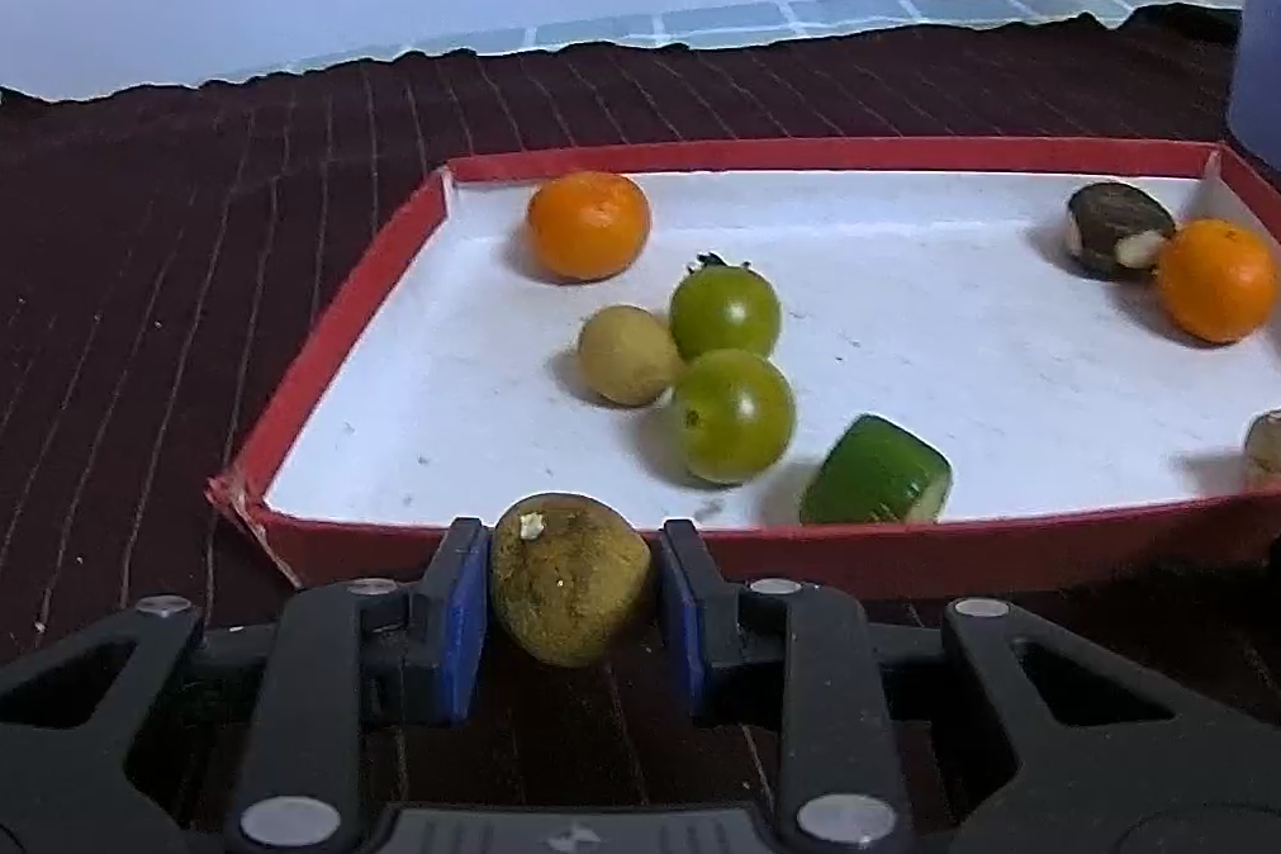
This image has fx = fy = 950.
which is narrower irl: the orange fruit near 591,223 or the small yellow fruit near 626,349? Answer in JSON. Answer: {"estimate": "small yellow fruit"}
What displacement of the orange fruit near 591,223, in camera-frame left/right, up/down and forward/back, would make it coincide with the small yellow fruit near 626,349? (Unit: centimeters) Use signs: + is right and down and forward. Answer in JSON. Answer: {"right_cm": 0.9, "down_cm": 4.1, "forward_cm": -5.6}
